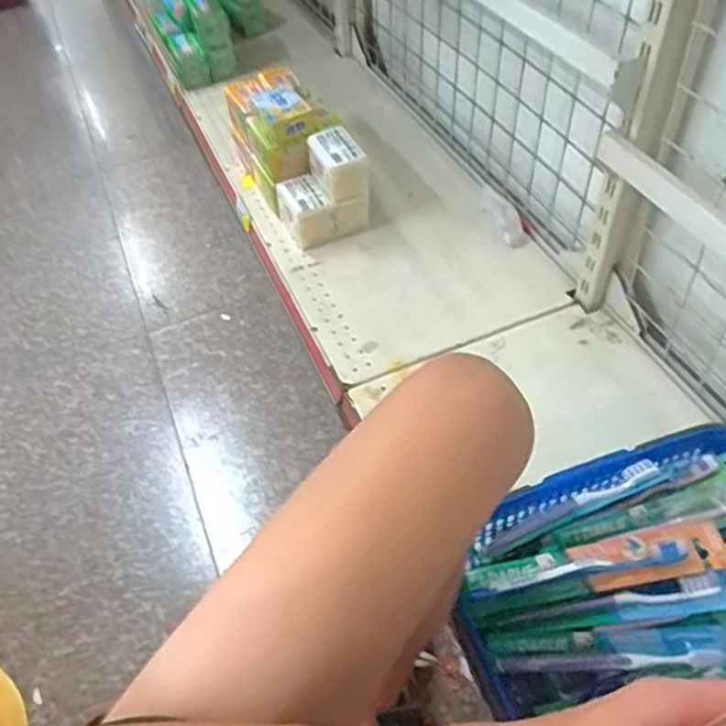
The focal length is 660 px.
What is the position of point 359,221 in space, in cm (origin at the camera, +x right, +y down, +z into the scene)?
(-0.5, -22.8, 105.7)

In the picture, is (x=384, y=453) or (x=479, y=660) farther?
(x=479, y=660)

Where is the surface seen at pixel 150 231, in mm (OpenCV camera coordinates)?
(-477, -296, 1473)

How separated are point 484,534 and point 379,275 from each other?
48.8cm

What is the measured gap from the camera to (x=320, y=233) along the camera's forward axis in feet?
3.42

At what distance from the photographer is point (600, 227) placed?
855 mm

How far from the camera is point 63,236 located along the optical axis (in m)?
1.42

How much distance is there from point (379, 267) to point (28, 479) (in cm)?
64.7

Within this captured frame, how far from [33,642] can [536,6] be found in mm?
1074

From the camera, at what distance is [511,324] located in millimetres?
913

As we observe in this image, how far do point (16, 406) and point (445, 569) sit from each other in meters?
0.98

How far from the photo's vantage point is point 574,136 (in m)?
0.90

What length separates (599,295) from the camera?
0.91 m

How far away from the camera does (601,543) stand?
0.60m

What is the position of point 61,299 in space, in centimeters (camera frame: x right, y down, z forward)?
(-61.7, -13.1, 134.3)

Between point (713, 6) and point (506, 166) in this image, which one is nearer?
point (713, 6)

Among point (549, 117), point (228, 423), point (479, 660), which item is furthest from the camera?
point (228, 423)

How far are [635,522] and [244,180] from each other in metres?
0.86

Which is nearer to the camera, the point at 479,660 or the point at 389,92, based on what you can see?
the point at 479,660

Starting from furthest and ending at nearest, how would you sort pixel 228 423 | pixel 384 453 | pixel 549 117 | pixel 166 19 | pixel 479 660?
pixel 166 19, pixel 228 423, pixel 549 117, pixel 479 660, pixel 384 453

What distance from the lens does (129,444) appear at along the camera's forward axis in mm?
1066

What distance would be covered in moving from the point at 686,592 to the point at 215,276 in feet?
3.46

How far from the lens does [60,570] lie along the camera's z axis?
0.93 metres
